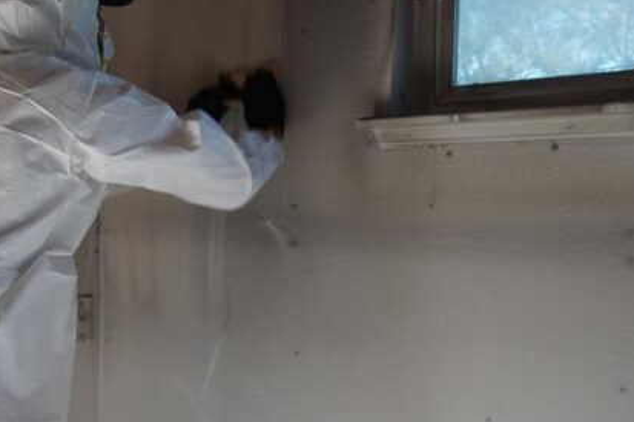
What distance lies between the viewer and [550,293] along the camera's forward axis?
1.29 m

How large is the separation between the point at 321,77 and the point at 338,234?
319mm

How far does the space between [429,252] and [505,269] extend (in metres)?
0.13

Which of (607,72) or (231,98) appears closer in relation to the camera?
(607,72)

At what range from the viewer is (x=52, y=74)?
3.94 feet

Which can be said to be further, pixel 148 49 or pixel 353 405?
pixel 148 49

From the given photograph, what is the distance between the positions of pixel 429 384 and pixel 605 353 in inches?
11.7

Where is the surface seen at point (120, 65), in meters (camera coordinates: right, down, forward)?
(-0.52, -0.38, 1.82)

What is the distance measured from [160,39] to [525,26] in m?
0.81

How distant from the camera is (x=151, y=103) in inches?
49.7

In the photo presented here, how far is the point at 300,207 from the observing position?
1528 mm

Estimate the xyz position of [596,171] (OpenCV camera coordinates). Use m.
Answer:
(0.42, -0.06, 1.26)

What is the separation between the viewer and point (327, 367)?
1497 millimetres

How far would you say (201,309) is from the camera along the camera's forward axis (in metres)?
1.67

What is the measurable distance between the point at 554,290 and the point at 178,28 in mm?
998

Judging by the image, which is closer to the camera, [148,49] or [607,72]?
[607,72]

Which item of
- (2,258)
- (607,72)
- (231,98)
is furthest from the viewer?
(231,98)

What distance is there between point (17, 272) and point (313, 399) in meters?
0.68

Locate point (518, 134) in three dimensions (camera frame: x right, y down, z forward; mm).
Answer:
(315, -123, 1286)

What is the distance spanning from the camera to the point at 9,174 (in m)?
1.14

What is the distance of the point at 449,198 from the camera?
54.0 inches

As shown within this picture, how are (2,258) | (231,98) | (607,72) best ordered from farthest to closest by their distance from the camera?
1. (231,98)
2. (607,72)
3. (2,258)

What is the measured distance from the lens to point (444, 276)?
1.38 m
